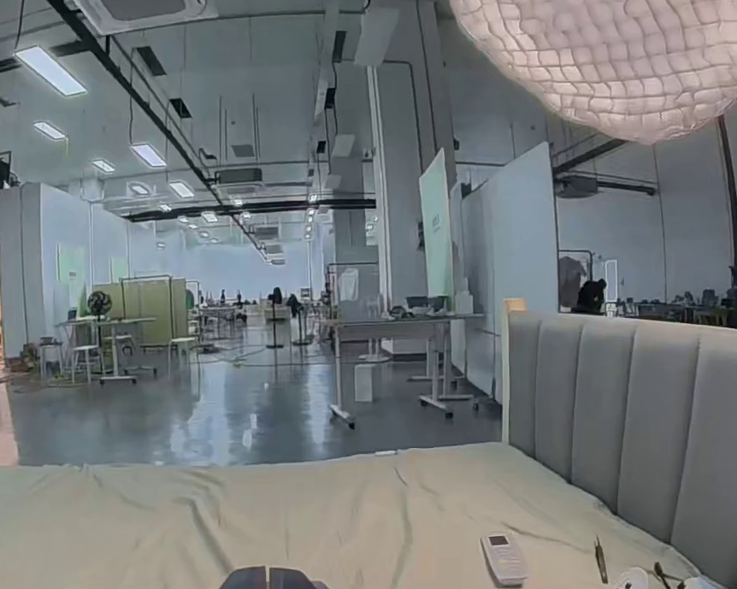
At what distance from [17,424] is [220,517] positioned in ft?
12.113

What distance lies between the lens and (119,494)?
0.884m

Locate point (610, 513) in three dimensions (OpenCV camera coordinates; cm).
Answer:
(46.8, 37.8, 78.0)

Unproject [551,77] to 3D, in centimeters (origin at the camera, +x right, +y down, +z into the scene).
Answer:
(49.9, -57.6, 117.6)

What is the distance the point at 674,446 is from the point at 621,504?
0.177m

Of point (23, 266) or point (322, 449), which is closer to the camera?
point (322, 449)

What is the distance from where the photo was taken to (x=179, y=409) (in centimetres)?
391.9

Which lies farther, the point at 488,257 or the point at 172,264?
the point at 172,264

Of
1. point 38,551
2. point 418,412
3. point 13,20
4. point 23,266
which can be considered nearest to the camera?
point 38,551

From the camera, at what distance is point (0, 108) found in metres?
5.680

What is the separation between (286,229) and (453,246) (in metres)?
4.002

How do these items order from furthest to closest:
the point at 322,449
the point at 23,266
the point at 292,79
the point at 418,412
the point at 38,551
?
the point at 292,79, the point at 23,266, the point at 418,412, the point at 322,449, the point at 38,551

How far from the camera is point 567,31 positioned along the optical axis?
1.047 metres

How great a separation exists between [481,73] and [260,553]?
27.215 feet

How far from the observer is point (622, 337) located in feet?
2.670

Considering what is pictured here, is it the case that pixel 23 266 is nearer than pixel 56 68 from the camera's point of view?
No

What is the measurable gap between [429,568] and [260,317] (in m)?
6.599

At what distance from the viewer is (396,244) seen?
20.612ft

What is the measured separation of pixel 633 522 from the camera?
0.729 metres

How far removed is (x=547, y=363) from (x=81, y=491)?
1.095m

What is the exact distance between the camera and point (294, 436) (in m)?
3.079

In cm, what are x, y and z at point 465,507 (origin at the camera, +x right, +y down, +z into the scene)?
(20.0, 39.9, 86.8)

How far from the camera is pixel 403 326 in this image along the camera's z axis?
3.557m
